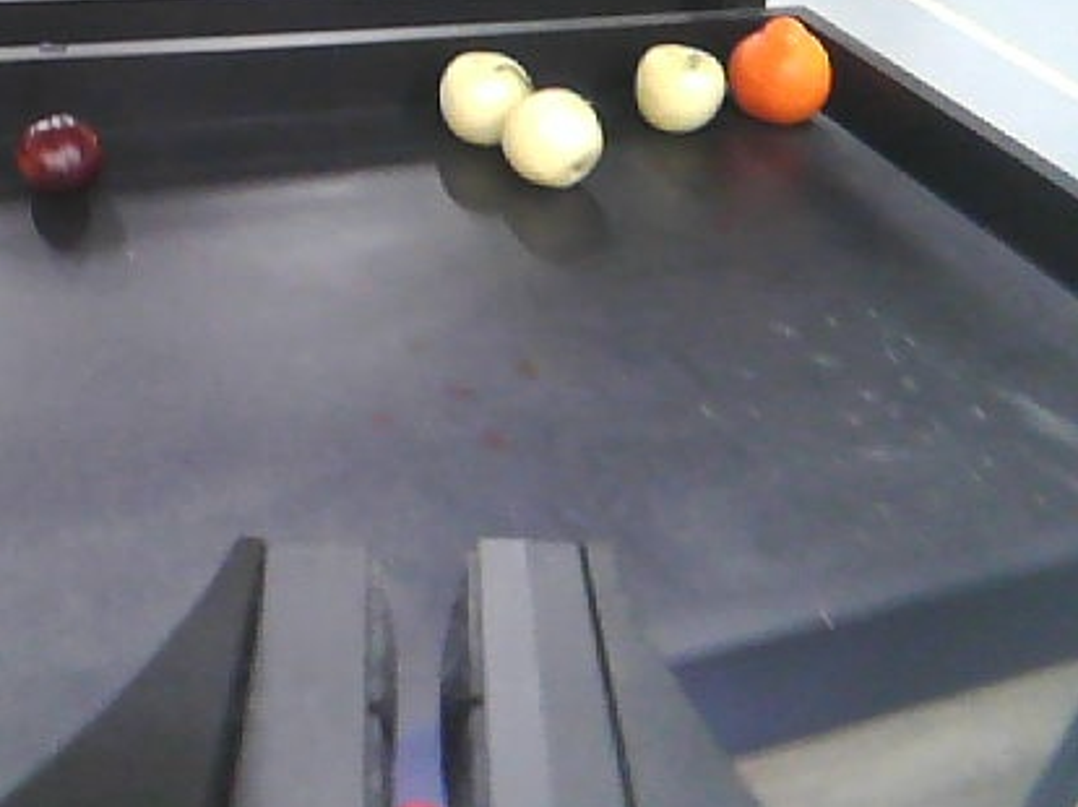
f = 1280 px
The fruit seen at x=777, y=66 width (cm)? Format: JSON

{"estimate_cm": 9.4}

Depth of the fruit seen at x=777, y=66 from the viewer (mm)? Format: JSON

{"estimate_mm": 1172}

